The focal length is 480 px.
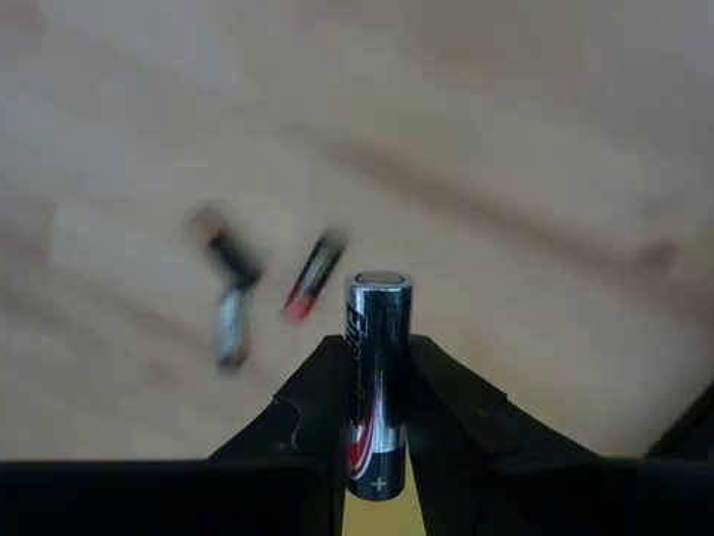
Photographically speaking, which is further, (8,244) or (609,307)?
(8,244)

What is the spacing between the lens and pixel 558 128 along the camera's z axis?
8.18 inches

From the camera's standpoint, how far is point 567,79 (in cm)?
20.0

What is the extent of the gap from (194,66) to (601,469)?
238 millimetres

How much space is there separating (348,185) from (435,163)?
0.042 meters

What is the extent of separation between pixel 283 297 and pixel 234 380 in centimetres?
6.9

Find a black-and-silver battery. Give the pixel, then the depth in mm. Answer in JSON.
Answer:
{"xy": [375, 371], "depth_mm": 94}

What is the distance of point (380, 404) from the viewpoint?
0.095 metres

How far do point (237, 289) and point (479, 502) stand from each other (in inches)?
8.65

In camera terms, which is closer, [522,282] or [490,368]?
[522,282]

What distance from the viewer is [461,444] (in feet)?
0.223

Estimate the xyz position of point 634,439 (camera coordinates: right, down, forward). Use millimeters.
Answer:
(143, 89, 255)

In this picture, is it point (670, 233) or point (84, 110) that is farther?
point (84, 110)

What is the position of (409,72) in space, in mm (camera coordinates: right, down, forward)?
(23, -85, 210)

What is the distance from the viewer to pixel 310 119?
225mm

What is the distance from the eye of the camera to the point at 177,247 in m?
0.263

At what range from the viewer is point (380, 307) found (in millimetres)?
90

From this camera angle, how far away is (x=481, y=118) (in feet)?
0.694
